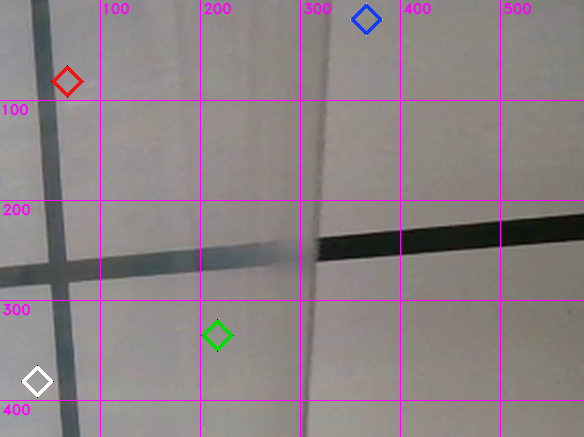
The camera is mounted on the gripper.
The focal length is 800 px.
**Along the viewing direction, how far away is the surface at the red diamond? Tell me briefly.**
Roughly 14.8 cm from the viewpoint.

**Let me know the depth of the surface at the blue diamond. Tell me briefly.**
Looks like 13.1 cm.

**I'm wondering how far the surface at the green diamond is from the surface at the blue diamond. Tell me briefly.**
Best guess: 5.9 cm.

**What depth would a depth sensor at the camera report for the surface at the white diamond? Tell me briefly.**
Approximately 14.7 cm.

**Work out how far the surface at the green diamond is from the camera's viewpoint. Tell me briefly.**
Looks like 13.8 cm.

